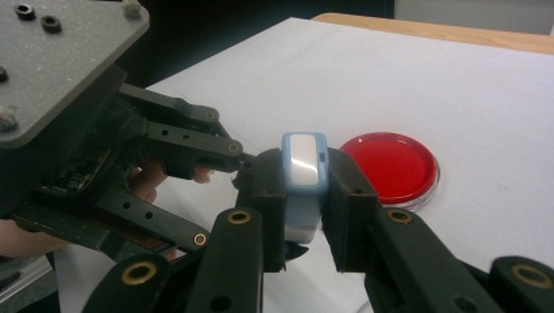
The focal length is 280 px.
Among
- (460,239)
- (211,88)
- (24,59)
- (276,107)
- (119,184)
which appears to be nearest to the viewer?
(24,59)

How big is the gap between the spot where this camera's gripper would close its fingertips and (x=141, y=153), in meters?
0.076

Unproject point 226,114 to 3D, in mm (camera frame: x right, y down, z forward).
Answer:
(-62, -54, 356)

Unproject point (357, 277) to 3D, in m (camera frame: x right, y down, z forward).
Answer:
(0.050, 0.074, 0.175)

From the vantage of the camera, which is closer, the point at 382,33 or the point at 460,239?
the point at 460,239

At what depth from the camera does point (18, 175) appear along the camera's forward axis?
10.0 cm

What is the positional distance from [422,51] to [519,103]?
14.4 cm

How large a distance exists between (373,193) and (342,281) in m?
0.122

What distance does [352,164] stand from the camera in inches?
3.59

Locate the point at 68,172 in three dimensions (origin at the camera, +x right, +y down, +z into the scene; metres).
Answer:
(-0.079, 0.006, 0.107)

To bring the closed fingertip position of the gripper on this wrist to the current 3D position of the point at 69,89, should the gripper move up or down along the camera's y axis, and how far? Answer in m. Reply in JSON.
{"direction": "up", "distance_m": 0.025}

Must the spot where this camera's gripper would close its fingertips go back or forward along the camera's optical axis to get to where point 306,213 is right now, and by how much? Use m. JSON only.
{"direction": "back", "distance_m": 0.019}

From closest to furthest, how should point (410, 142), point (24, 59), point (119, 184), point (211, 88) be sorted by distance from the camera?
1. point (24, 59)
2. point (119, 184)
3. point (410, 142)
4. point (211, 88)

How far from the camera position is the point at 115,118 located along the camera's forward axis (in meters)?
0.118

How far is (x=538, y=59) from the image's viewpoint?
0.298 m

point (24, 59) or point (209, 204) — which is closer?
point (24, 59)

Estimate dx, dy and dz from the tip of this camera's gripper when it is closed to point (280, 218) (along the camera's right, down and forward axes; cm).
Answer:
(-0.8, 0.8, -3.8)

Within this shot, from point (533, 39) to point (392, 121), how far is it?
0.264 meters

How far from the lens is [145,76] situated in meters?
0.493

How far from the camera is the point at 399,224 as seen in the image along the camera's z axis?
0.219 ft

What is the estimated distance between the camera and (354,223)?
7.5 cm

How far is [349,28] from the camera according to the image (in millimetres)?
478

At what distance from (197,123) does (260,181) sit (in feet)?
0.244

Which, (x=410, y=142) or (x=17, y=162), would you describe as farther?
(x=410, y=142)

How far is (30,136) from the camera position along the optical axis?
0.219ft

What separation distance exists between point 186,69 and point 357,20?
0.336 meters
